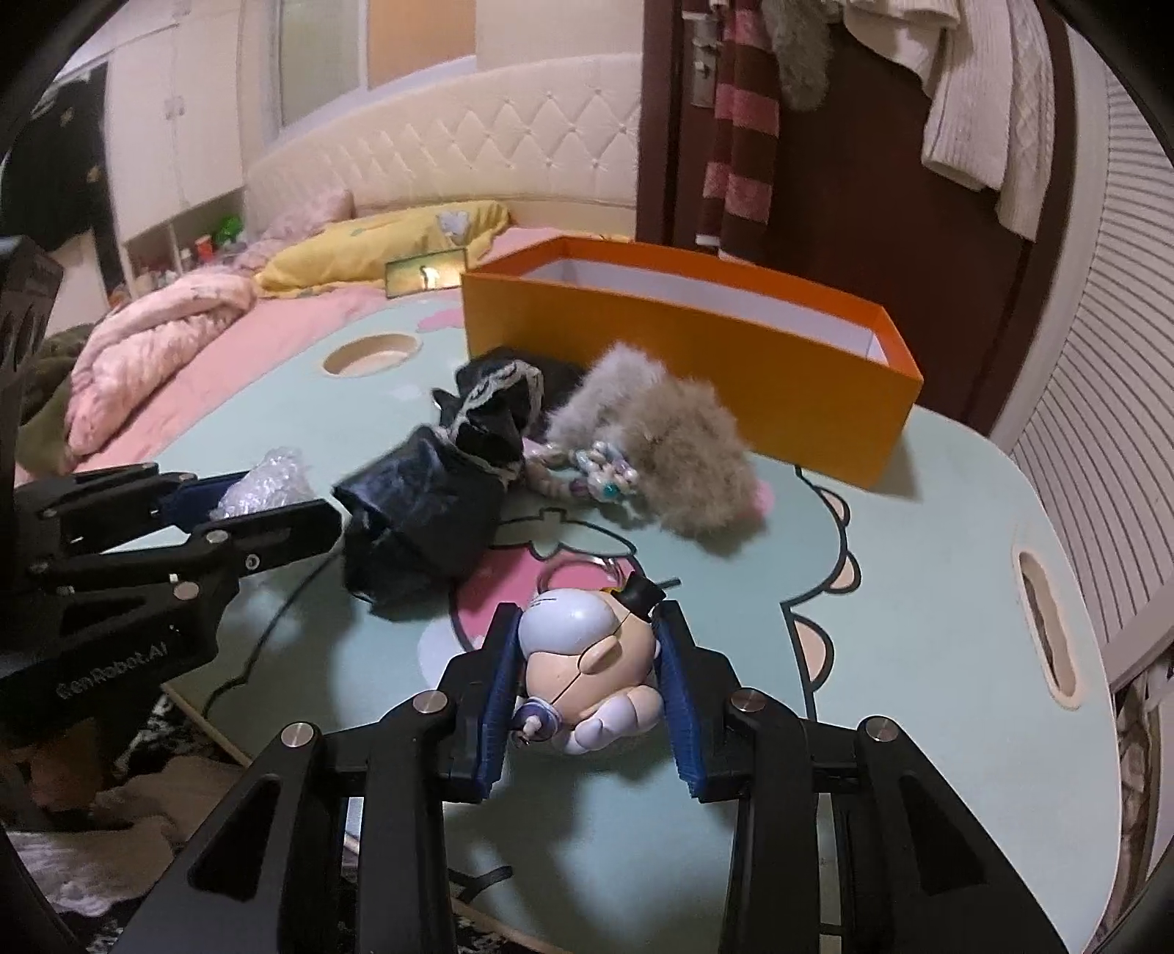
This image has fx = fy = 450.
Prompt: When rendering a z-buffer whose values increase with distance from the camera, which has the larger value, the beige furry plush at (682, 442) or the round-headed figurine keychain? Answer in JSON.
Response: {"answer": "the beige furry plush"}

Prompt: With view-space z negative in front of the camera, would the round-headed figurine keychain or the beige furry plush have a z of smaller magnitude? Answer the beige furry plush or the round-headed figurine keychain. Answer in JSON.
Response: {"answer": "the round-headed figurine keychain"}

